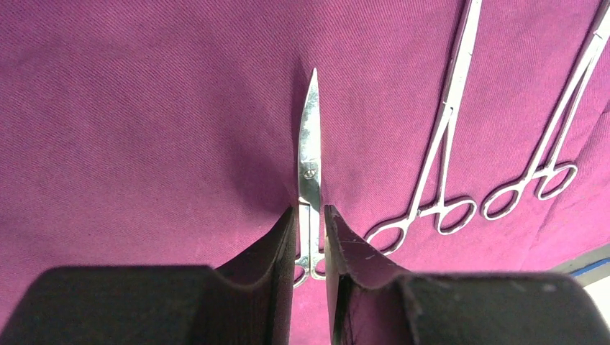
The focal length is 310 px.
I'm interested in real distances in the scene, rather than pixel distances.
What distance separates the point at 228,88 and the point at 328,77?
0.115ft

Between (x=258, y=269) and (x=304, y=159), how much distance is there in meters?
0.06

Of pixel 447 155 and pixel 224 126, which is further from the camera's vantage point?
pixel 447 155

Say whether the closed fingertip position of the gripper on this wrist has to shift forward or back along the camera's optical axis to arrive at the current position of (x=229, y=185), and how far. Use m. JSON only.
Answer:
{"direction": "back", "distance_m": 0.023}

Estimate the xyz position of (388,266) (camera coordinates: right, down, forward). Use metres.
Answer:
(0.019, 0.023, 0.076)

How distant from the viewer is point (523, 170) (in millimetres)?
187

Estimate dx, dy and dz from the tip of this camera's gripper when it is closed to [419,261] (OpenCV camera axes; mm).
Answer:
(77, 44, 69)

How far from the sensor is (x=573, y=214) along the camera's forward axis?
0.804 ft

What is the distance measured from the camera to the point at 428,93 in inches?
5.03

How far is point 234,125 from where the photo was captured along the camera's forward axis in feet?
0.36

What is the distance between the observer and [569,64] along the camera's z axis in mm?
143

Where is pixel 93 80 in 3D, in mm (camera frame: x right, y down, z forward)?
(-63, -27, 89)

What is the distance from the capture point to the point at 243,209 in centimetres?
13.7

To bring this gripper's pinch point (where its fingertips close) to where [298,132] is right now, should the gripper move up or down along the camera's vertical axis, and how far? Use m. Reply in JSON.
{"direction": "up", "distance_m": 0.035}

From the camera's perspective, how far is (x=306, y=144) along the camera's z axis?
122 millimetres

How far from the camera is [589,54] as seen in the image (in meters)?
0.14

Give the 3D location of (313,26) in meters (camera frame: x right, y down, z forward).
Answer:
(0.001, -0.046, 0.098)

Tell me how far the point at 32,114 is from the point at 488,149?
0.19m

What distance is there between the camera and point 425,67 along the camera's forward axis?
120 millimetres

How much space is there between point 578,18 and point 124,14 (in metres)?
0.17

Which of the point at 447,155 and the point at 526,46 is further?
the point at 447,155

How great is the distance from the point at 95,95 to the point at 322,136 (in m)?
0.08

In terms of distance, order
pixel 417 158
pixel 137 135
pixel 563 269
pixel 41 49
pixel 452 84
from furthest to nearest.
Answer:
pixel 563 269
pixel 417 158
pixel 452 84
pixel 137 135
pixel 41 49

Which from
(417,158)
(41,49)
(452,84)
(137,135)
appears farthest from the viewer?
(417,158)

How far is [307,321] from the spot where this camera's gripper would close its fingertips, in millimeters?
114
